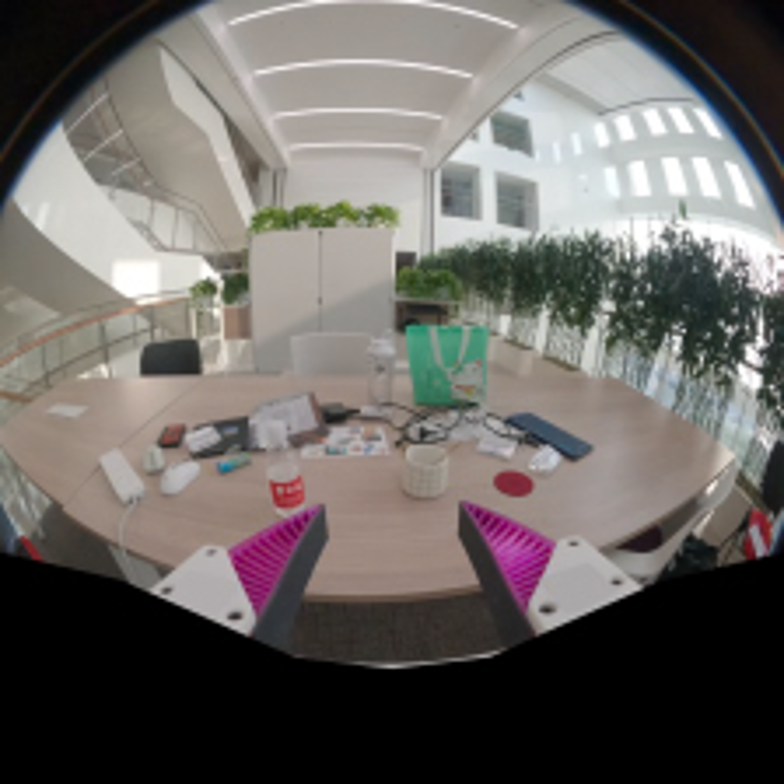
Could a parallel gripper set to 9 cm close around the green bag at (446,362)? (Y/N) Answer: N
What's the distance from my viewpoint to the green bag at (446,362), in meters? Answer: The green bag at (446,362) sits 0.910 m from the camera.
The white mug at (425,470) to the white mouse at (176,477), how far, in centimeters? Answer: The distance separating the white mug at (425,470) and the white mouse at (176,477) is roughly 50.0 cm.
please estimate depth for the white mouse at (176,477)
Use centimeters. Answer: The z-distance from the camera to the white mouse at (176,477) is 48.4 cm.
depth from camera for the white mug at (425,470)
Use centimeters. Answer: From the viewpoint of this photo, the white mug at (425,470) is 52.9 cm away.
